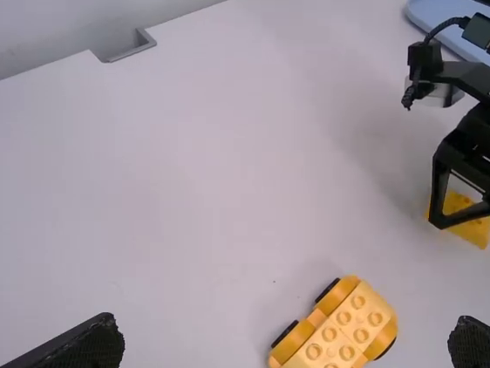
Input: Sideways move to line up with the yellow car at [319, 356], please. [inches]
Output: Right 0.9 in.
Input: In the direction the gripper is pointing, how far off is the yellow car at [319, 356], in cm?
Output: About 8.3 cm.
